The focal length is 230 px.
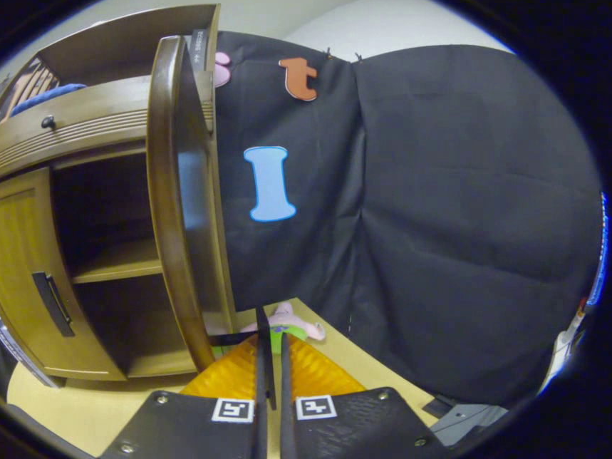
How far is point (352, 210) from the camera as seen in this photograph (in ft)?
3.520

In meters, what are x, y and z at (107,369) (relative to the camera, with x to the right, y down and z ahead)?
(-0.382, 0.321, 0.237)

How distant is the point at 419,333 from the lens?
83.7 centimetres

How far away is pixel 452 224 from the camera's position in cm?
72.3

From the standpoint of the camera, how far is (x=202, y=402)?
0.053 meters

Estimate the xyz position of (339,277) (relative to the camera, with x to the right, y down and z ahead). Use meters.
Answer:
(0.177, 0.275, 1.135)

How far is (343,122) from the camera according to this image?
38.27 inches

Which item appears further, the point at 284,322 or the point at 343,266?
the point at 343,266

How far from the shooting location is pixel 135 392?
29.4cm

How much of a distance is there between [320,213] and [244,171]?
15.21 inches

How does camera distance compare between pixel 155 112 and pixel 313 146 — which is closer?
pixel 155 112

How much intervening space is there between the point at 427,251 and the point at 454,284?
0.190m

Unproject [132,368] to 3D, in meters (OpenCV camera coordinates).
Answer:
(-0.351, 0.334, 0.288)

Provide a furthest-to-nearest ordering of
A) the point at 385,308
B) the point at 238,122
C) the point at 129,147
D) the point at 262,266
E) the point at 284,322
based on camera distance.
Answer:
1. the point at 385,308
2. the point at 262,266
3. the point at 238,122
4. the point at 284,322
5. the point at 129,147

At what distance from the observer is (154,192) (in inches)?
3.39

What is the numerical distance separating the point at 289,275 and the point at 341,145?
0.700 meters

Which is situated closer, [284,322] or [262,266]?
[284,322]

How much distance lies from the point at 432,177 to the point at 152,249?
3.082 ft

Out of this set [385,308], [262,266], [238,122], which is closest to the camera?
[238,122]

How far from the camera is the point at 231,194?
76.7 cm

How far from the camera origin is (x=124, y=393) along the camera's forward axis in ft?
0.909

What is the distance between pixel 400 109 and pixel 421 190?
42.5 cm

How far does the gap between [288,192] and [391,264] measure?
0.570 meters
